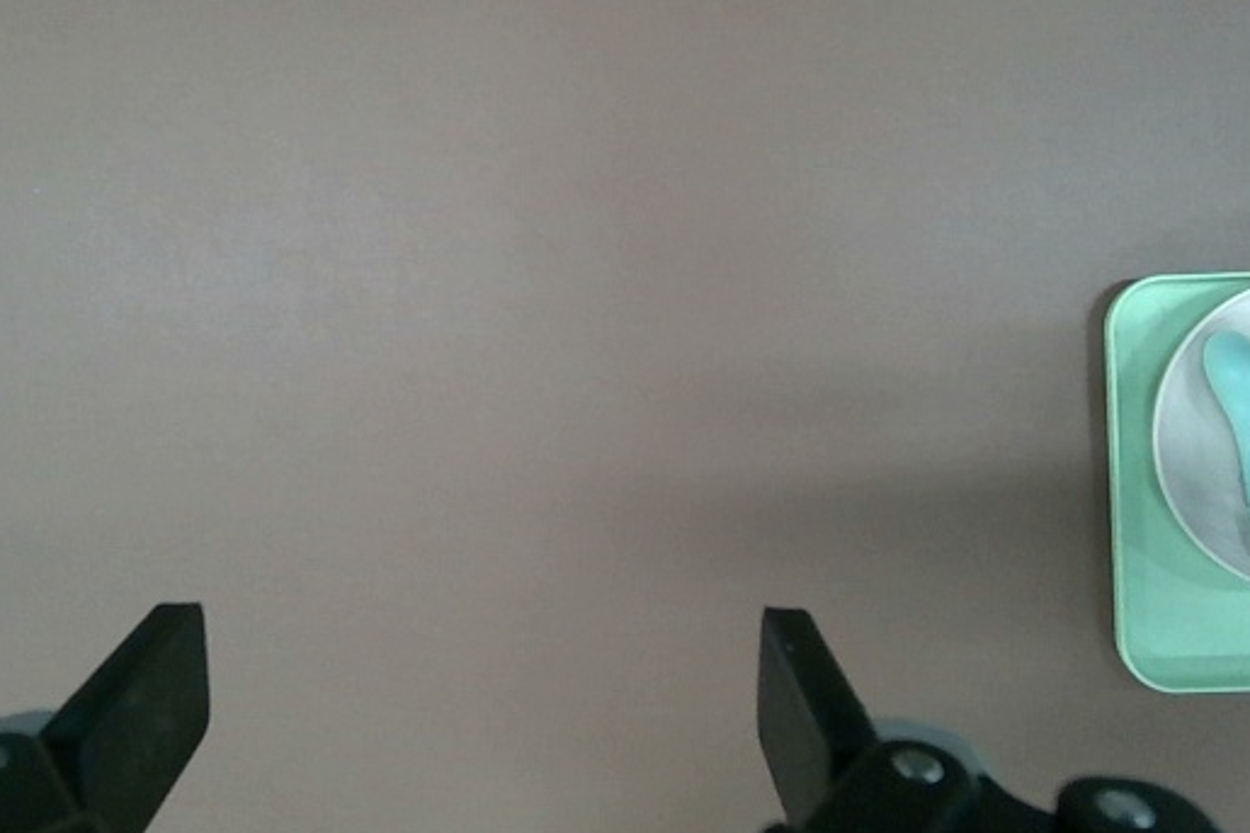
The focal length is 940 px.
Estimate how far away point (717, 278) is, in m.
0.606
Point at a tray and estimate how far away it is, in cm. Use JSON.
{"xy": [1200, 630], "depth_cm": 59.0}
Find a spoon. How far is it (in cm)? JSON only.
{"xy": [1239, 375], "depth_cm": 57.8}
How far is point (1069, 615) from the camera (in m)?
0.601
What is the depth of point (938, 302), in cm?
60.3
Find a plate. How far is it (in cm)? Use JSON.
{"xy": [1195, 448], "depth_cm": 58.5}
